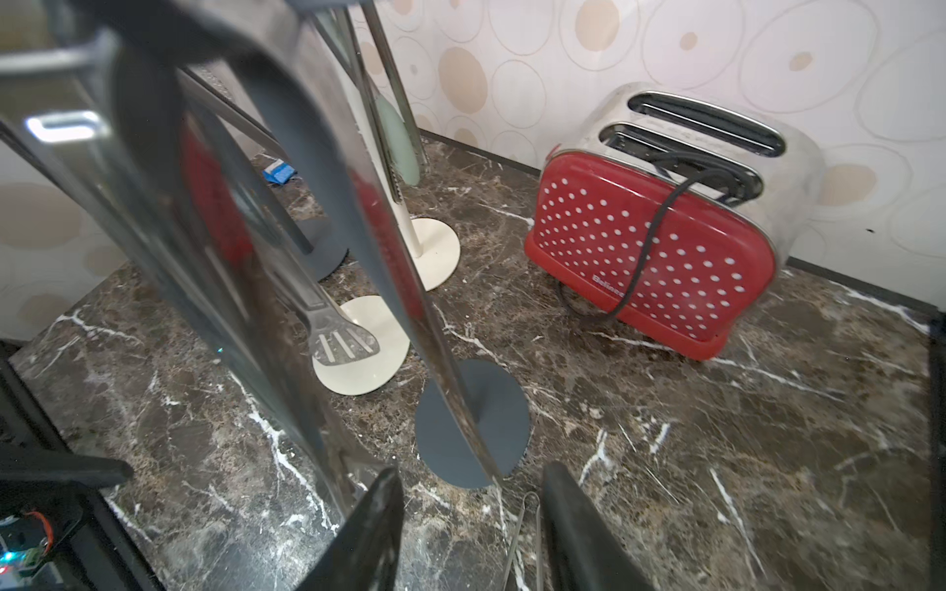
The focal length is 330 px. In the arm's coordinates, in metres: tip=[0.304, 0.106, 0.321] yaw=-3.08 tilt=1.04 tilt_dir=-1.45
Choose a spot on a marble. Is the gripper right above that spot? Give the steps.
Marble: at (750, 462)
Going straight down, the gripper lands at: (498, 512)
Error right in the picture ≈ 0.271 m
Error up in the picture ≈ 0.044 m
Picture right, in the arm's axes = (cos(yaw), sin(yaw)) = (cos(-3.08), sin(-3.08)) = (-0.998, -0.062)
Picture up, in the arm's axes = (-sin(yaw), cos(yaw)) = (0.062, -0.998)
Move = error right × picture right + error up × picture up = 0.271 × (-0.998, -0.062) + 0.044 × (0.062, -0.998) = (-0.268, -0.061) m
Target = tip + move = (0.304, 0.106) + (-0.268, -0.061) = (0.036, 0.045) m
Length of the move = √((-0.268)² + (-0.061)²) = 0.275 m
Lined up (within 0.02 m)? 0.275 ≥ 0.02, so no
